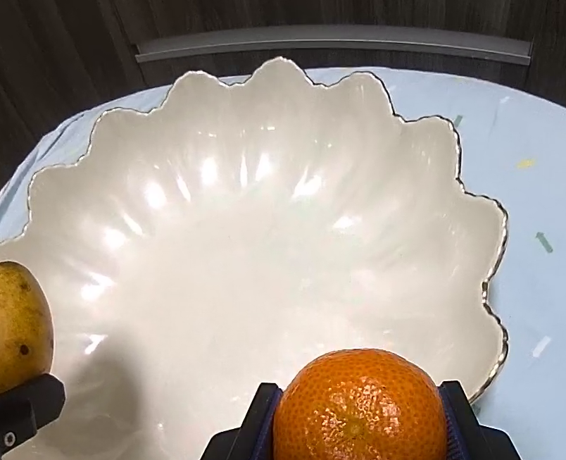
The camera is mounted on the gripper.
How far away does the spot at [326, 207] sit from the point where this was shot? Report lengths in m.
Approx. 0.265 m.
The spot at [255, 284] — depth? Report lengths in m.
Approx. 0.250 m.
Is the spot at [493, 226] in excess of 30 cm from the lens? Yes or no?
No.
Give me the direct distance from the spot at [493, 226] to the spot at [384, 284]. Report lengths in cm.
Approx. 7.5 cm.
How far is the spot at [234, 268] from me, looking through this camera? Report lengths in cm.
Approx. 26.0 cm.
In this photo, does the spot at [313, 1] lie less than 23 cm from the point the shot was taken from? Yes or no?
No.
